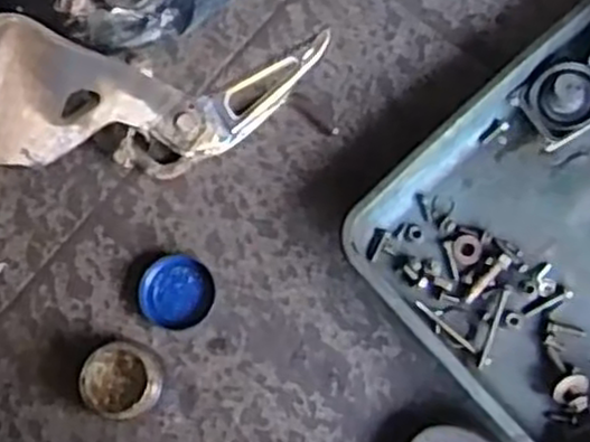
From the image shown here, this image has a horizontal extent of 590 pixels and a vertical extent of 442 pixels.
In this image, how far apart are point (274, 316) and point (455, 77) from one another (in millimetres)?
252

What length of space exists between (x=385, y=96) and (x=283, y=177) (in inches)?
4.35

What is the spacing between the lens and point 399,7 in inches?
27.83

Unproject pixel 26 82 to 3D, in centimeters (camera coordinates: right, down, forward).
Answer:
(-12.7, -6.6, 39.2)

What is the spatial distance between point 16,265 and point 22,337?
59 mm

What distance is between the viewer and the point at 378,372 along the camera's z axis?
2.101 feet

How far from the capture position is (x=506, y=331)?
63.0 centimetres

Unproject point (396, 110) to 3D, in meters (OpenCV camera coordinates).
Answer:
(0.086, -0.094, 0.689)

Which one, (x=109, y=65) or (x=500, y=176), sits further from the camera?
(x=500, y=176)

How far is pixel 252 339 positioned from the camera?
65.2 cm

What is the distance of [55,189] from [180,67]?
14.7 cm

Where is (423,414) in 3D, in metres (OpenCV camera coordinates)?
(0.098, 0.147, 0.621)

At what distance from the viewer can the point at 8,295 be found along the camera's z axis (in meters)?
0.673

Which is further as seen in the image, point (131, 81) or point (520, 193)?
point (520, 193)

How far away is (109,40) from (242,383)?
32.3cm

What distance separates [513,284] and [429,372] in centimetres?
9.5

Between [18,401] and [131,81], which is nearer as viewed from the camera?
[131,81]

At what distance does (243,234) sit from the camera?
0.670 m

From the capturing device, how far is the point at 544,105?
25.82 inches

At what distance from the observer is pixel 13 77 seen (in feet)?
1.279

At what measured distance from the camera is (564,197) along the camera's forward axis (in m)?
0.655
